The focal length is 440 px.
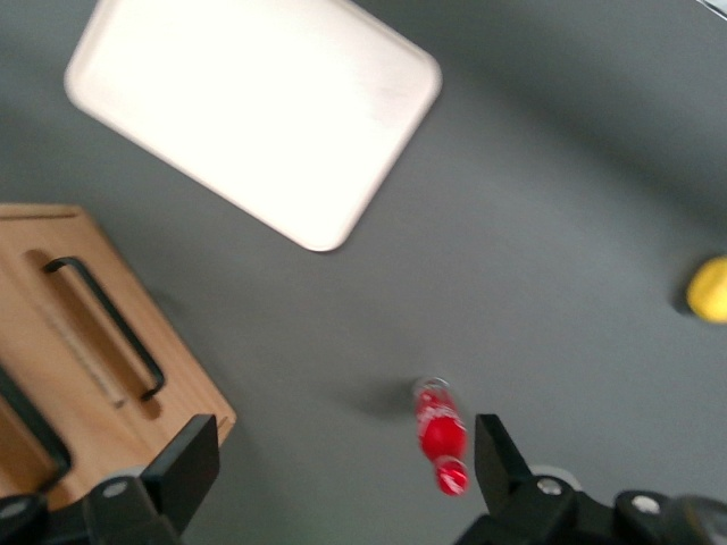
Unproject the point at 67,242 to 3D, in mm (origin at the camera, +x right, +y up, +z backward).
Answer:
(-337, 34, -486)

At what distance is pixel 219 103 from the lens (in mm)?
527

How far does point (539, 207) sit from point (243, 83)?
1.283 feet

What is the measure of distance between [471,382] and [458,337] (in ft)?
0.213

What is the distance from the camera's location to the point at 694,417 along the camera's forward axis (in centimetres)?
58.8

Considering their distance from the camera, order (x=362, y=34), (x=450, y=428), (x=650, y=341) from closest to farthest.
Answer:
(x=450, y=428) < (x=362, y=34) < (x=650, y=341)

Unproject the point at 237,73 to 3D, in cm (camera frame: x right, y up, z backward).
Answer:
(-15.7, 24.0, -52.2)

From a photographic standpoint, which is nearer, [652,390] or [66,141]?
[66,141]

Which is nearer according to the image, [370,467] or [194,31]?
[194,31]

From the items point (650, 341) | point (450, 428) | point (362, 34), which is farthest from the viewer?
point (650, 341)

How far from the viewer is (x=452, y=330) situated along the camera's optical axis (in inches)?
22.52

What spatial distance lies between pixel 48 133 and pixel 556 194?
63.2 centimetres

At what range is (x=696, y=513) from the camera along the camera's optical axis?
85mm

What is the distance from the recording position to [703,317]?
20.81 inches

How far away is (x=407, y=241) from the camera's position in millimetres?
553

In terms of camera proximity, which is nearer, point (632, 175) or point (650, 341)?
point (632, 175)

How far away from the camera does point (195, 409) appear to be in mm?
521

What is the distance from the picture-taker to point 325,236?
552mm

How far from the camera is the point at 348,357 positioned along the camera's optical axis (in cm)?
58.0

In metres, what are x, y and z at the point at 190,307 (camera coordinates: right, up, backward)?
(-0.234, -0.045, -0.572)

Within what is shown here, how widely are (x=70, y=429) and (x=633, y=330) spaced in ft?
2.069

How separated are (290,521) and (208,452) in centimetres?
57.8

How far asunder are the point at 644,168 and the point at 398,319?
35.7 centimetres
